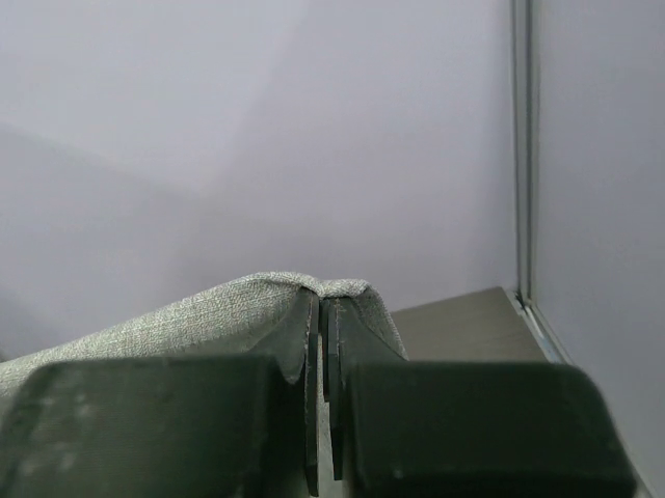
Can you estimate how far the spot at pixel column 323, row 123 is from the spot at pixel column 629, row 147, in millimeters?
about 419 millimeters

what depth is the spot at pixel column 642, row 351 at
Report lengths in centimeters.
about 50.9 centimeters

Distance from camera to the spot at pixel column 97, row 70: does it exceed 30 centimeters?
yes

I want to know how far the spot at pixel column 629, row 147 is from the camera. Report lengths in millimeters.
about 444 millimeters

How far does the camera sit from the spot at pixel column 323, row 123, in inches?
about 26.3 inches

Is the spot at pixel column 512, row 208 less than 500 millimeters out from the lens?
no

